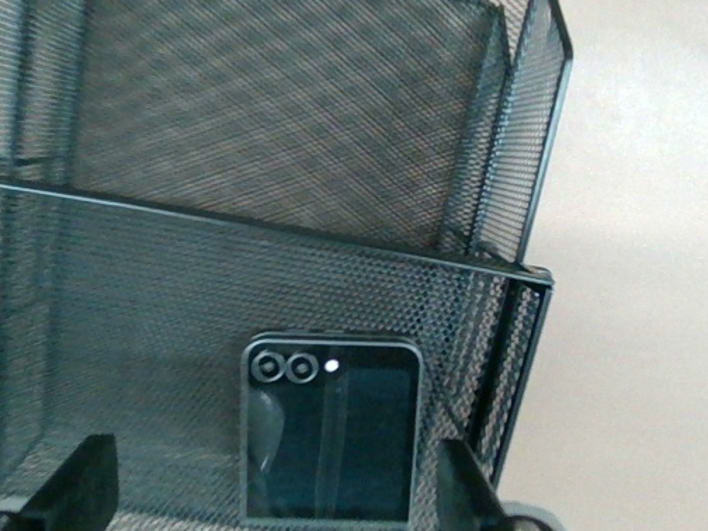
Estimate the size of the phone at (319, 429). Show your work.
True size ≈ 7.1 cm
Opposite edges: (242, 428), (416, 431)
Size in the image = √((416 − 242)² + (431 − 428)²) = 174 px
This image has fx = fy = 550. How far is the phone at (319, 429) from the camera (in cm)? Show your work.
Depth = focal length × true size ÷ size in the image = 550 × 7.1 ÷ 174 = 22.4 cm
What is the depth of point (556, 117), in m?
0.214
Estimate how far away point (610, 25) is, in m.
0.328
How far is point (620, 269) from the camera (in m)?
0.359
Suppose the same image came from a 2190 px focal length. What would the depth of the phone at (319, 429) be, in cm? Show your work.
Depth = focal length × true size ÷ size in the image = 2190 × 7.1 ÷ 174 = 89.4 cm
